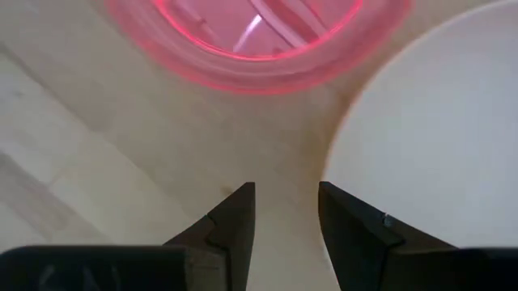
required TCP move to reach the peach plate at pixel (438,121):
Right 8.1 cm, up 2.1 cm and forward 3.4 cm
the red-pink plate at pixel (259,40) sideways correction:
Left 1.1 cm
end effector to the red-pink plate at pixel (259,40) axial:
4.3 cm
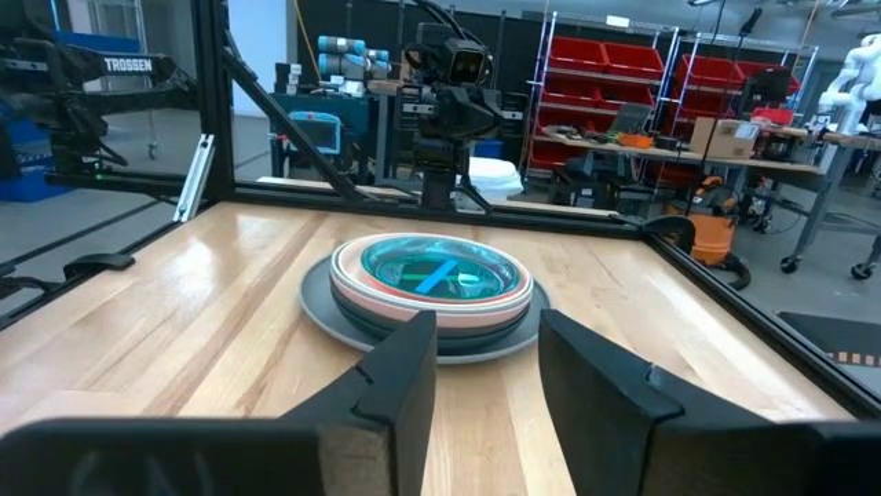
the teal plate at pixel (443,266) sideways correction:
Left 0.9 cm
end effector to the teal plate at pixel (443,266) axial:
33.6 cm
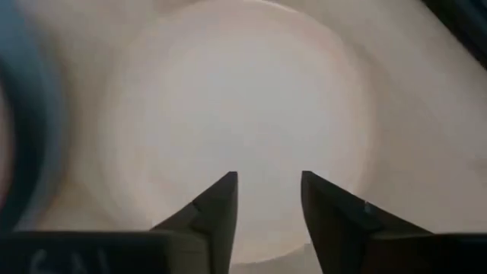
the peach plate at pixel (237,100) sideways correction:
Left 1.6 cm
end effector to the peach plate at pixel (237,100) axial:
9.6 cm
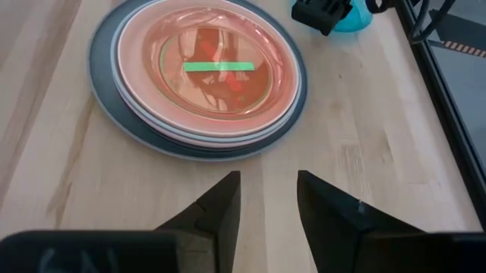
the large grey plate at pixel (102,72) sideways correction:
Left 15.9 cm
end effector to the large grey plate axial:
16.9 cm
